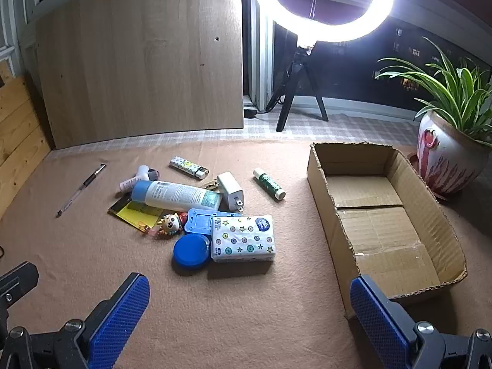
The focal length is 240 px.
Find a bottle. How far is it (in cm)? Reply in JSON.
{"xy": [155, 193], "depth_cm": 34.3}
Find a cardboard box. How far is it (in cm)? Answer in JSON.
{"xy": [386, 227], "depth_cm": 31.9}
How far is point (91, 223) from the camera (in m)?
0.338
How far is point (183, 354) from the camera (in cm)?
21.4
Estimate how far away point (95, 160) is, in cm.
46.0
